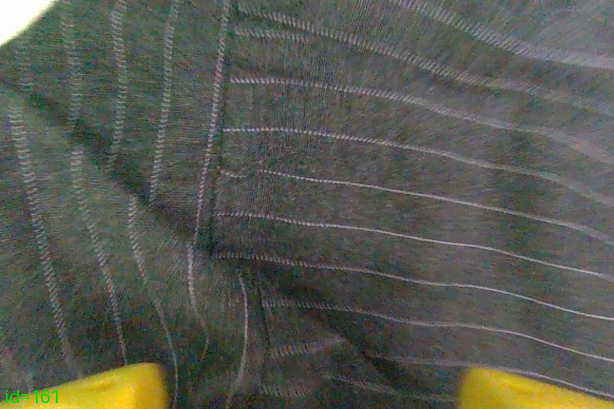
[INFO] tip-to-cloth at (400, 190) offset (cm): 2 right; 3 up; 4 forward
